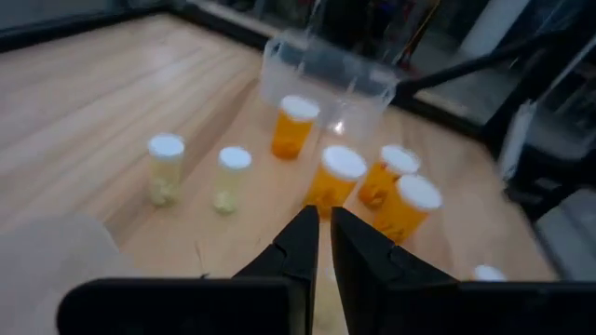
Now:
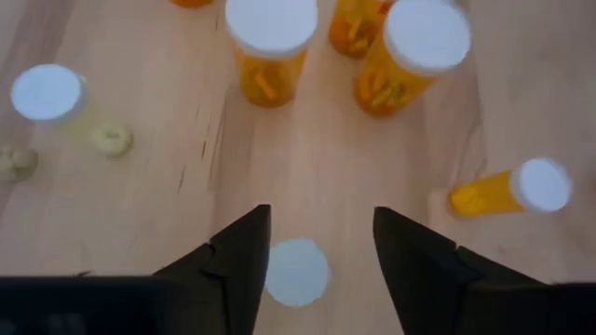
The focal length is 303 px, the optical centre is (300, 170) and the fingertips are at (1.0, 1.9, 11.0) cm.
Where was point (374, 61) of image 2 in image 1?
[384, 213]
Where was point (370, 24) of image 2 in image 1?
[383, 191]
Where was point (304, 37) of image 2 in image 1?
[357, 175]
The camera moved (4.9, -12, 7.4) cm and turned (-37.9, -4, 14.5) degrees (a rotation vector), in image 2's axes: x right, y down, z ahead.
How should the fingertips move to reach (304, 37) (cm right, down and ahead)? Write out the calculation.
Match in image 1: (357, 175)
Lens distortion: small
Corrected for the turn = (357, 175) rotated by (37.9, 4, -14.5) degrees = (367, -83)
Disparity in y = -83 − 37 = -120 px
Pixels from centre = -83 − 170 = -253 px
Depth = (focal length × move down − pixels from centre × move ahead) ÷ disparity = (303 × (-12) − (-253) × 7.4) ÷ (-120) = (-3636 − (-1872.2)) ÷ (-120) = -1763.8 ÷ (-120) = 14.7 cm
Right of the camera = (x − centre x) × depth ÷ focal length = (304 − 300) × 14.7 ÷ 303 = 0.2 cm
Down from the camera = (y − centre y) × depth ÷ focal length = (37 − 170) × 14.7 ÷ 303 = -6.5 cm
Offset = (right, down, depth) − fingertips = (0.2, -6.5, 14.7) − (1.0, 1.9, 11.0) = (-0.8, -8.4, 3.7) cm
Between the fingers? no
